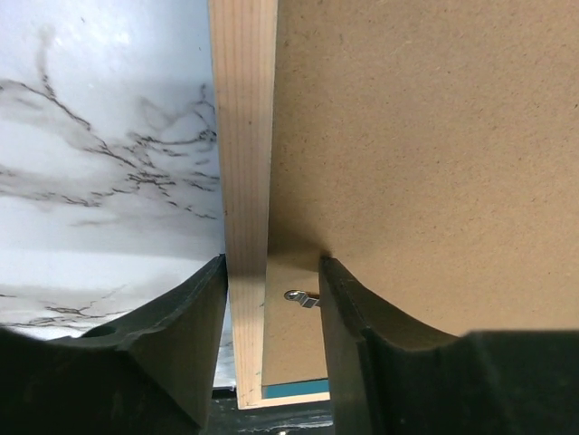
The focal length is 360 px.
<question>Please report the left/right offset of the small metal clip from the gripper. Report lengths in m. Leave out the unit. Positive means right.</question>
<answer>0.015</answer>
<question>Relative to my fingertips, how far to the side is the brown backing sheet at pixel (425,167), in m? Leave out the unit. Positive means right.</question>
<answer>0.054</answer>
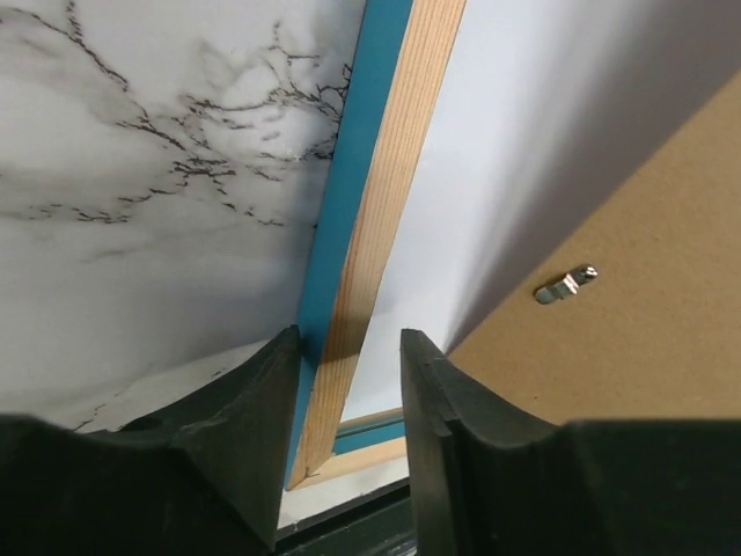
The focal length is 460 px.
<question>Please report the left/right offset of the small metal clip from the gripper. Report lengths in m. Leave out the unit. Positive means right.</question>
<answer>0.086</answer>
